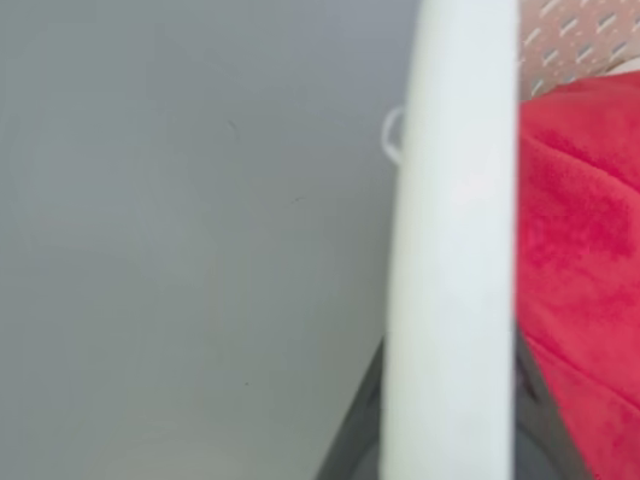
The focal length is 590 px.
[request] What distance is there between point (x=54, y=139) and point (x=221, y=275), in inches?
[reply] Approx. 3.2 in
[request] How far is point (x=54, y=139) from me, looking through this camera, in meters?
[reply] Approx. 0.253 m
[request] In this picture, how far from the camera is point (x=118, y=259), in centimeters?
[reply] Approx. 25.0 cm
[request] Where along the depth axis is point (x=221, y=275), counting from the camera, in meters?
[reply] Approx. 0.249 m
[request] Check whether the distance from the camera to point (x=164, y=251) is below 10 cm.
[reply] Nope
